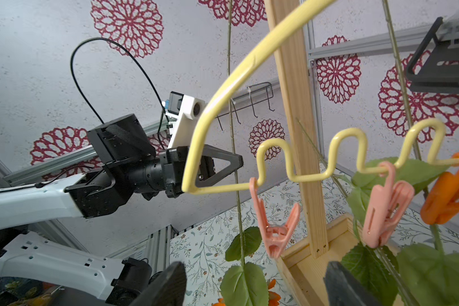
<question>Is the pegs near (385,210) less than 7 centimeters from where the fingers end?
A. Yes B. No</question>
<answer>B.</answer>
